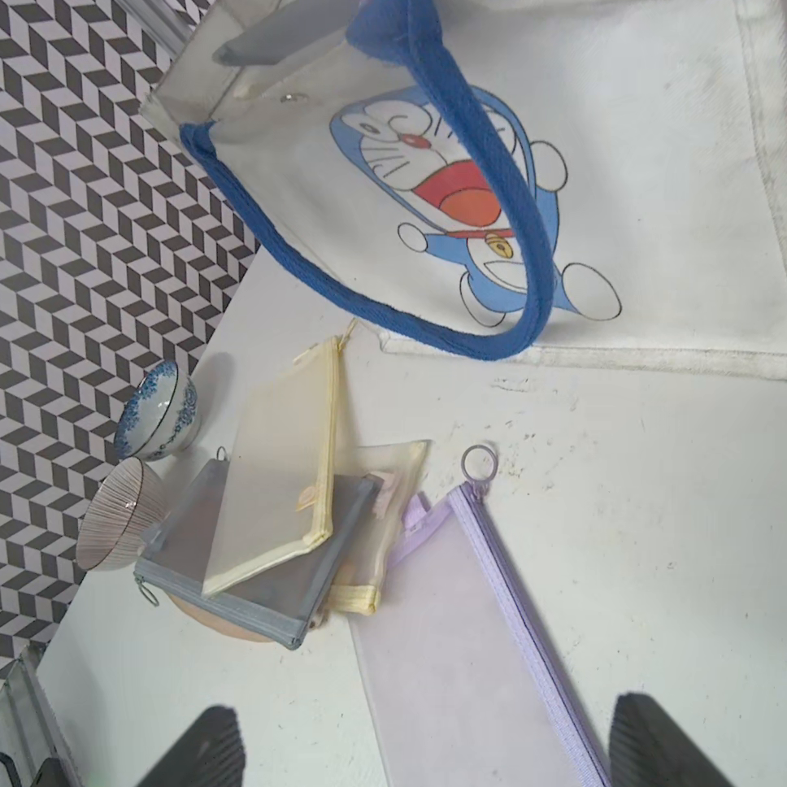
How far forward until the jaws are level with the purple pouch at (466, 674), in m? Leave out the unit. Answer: 0.147
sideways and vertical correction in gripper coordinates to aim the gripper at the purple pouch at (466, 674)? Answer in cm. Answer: 3.5 right, 15.9 down
